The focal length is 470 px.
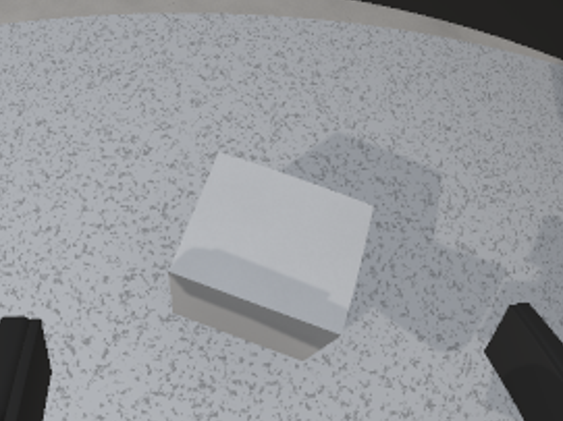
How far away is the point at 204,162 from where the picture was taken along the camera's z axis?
17.1 centimetres

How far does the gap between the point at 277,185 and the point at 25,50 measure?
144mm

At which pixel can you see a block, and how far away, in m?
(269, 258), 0.116 m

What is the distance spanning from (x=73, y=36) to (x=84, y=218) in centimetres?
9.7

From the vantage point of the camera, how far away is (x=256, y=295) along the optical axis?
0.111 meters

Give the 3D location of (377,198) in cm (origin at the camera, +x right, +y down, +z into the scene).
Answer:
(3.6, -0.5, 17.7)

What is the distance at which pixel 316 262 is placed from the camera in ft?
0.385

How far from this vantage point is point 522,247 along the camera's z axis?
0.181m

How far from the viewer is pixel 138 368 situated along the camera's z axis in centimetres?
13.4

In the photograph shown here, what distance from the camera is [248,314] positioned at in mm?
119

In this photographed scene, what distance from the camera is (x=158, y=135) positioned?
0.568 ft

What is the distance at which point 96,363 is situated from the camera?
13.1 cm

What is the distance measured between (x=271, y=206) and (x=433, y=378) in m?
0.084

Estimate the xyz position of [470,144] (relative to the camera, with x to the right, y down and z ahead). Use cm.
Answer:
(8.5, -3.0, 20.0)

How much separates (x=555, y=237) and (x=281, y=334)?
13.9 cm
